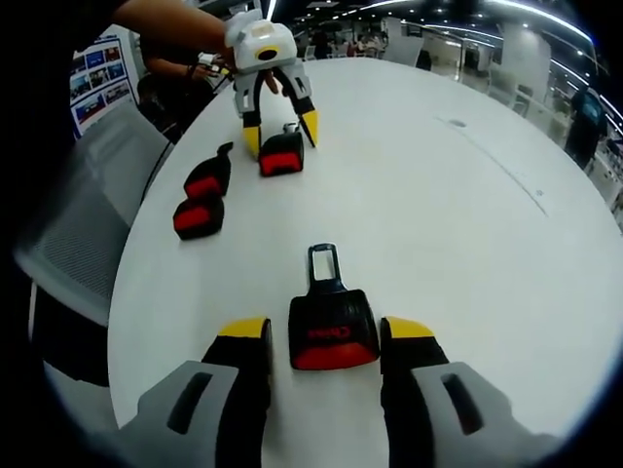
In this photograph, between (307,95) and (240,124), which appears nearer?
(307,95)

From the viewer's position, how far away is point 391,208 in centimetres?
18.3

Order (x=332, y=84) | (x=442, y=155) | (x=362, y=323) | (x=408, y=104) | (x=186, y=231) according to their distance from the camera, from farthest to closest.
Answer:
(x=332, y=84) > (x=408, y=104) > (x=442, y=155) > (x=186, y=231) > (x=362, y=323)

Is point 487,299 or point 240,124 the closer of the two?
point 487,299

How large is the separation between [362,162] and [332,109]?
215 mm

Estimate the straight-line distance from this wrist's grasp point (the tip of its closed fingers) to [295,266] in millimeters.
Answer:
51

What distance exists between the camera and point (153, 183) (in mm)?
293

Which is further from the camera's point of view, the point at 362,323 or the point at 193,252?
the point at 193,252

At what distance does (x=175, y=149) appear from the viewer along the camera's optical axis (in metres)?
0.38

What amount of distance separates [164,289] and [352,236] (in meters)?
0.18

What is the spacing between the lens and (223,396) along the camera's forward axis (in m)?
0.04

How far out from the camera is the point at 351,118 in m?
0.33

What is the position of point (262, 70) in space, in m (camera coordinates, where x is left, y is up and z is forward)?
(0.076, 0.222, 0.215)

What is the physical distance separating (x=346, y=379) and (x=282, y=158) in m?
0.21

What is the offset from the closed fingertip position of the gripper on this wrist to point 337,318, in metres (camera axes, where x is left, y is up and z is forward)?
(-0.007, 0.015, -0.022)

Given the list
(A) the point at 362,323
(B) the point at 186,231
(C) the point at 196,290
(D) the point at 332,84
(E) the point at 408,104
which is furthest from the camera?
(D) the point at 332,84

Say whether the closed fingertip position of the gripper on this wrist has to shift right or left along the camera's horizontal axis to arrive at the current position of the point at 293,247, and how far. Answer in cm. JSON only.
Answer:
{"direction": "left", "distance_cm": 2.4}

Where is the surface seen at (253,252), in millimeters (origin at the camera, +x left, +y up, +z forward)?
(55, -18, 170)

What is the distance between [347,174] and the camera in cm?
22.1

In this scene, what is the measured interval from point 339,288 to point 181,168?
0.35 metres

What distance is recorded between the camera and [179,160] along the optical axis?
33.2cm

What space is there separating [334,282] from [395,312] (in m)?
0.05

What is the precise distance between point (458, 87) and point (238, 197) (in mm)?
1043

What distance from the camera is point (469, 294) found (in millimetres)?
120

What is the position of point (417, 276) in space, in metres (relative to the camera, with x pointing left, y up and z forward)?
(-0.074, -0.034, 0.139)

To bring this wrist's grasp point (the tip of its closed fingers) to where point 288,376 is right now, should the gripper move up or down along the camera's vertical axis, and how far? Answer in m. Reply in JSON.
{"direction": "down", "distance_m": 0.030}

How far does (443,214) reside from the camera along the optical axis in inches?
6.76
